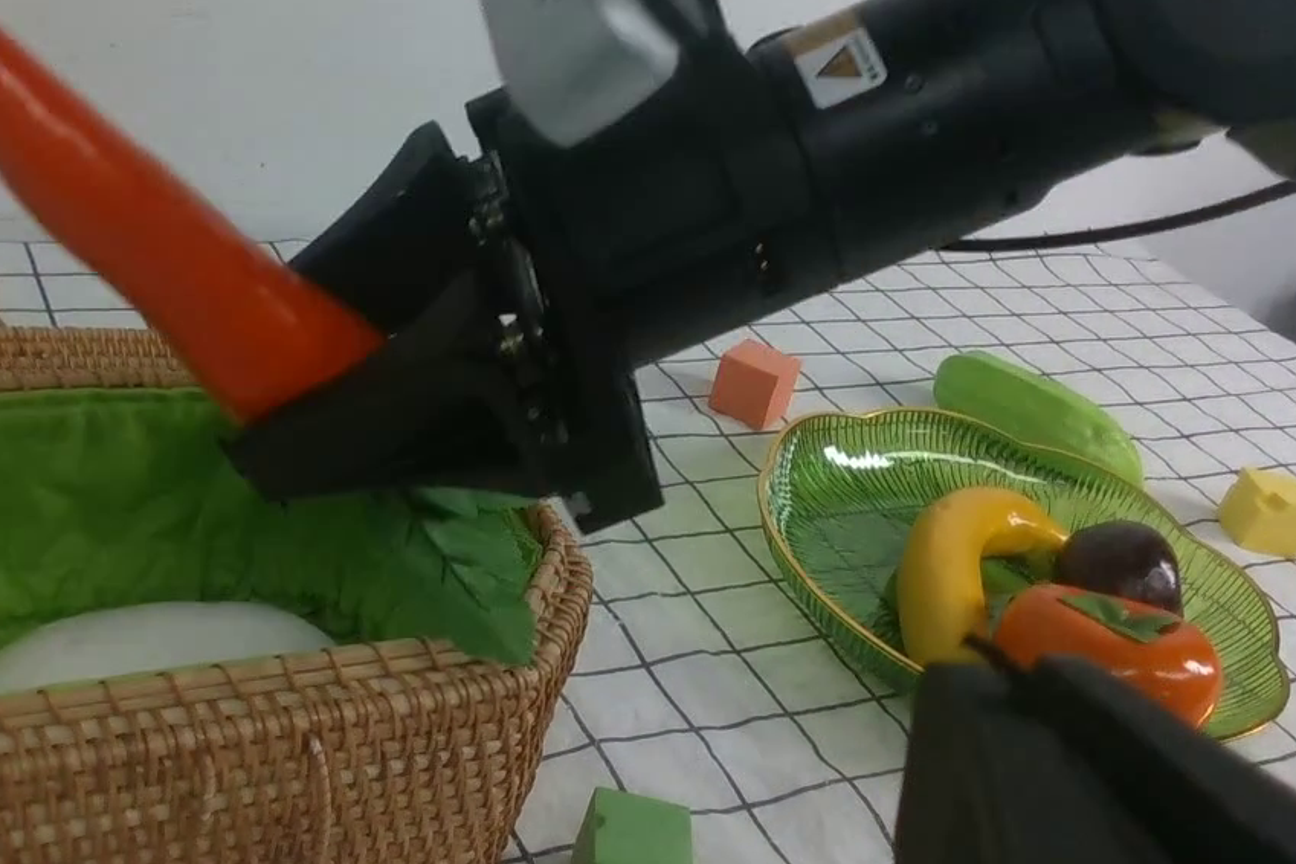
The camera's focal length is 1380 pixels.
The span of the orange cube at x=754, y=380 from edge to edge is 4 cm.
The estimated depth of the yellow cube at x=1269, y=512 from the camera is 77 cm.
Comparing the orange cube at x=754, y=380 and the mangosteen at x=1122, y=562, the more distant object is the orange cube.
